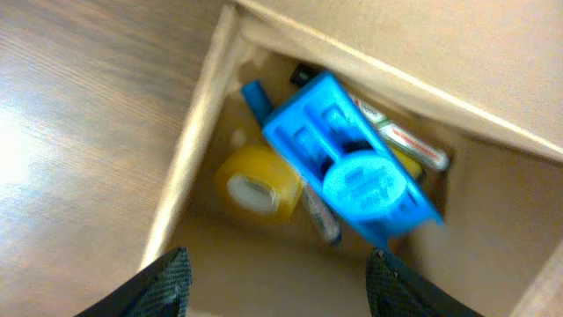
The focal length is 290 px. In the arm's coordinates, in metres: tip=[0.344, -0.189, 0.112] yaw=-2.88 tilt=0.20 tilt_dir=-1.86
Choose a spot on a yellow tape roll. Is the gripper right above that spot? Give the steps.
Yellow tape roll: at (259, 184)
Where the gripper would land: (266, 173)
Gap right in the picture: about -0.004 m
Gap up in the picture: about -0.008 m
Picture right, in the arm's axes = (cos(yaw), sin(yaw)) = (cos(-2.88), sin(-2.88)) = (-0.966, -0.259)
Picture up, in the arm's axes = (-sin(yaw), cos(yaw)) = (0.259, -0.966)
Move = gap right * picture right + gap up * picture up = -0.004 * (-0.966, -0.259) + (-0.008) * (0.259, -0.966) = (0.002, 0.009) m
Goal = tip + move = (0.344, -0.189) + (0.002, 0.009) = (0.346, -0.180) m
Length of the move = sqrt(0.002^2 + 0.009^2) = 0.009 m
Lined up (within 0.02 m)? 0.009 < 0.02, so yes
